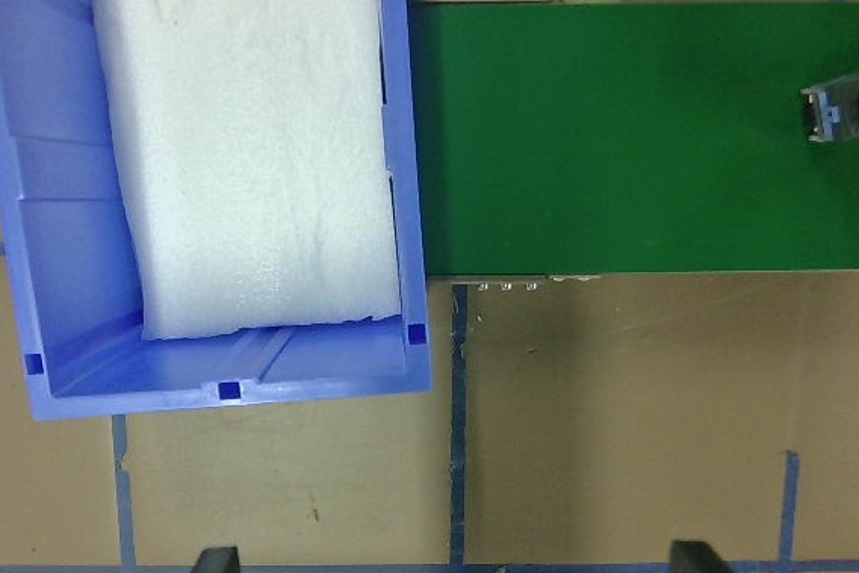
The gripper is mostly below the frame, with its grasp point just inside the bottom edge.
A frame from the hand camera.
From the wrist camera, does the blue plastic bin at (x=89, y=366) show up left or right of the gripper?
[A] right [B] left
B

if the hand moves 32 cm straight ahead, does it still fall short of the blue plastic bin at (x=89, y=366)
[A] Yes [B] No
B

